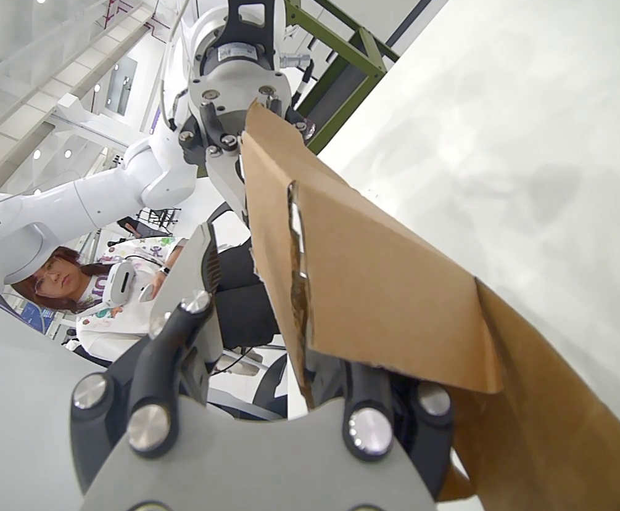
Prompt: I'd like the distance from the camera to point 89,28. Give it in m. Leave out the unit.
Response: 4.349

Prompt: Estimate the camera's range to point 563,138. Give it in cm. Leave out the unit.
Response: 24.2

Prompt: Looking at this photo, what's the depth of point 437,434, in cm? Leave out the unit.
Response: 7.0

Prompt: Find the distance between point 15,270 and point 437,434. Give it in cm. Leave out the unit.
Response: 59.6

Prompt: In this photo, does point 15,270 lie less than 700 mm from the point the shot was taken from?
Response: Yep

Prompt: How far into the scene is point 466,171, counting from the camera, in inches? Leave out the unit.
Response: 12.3

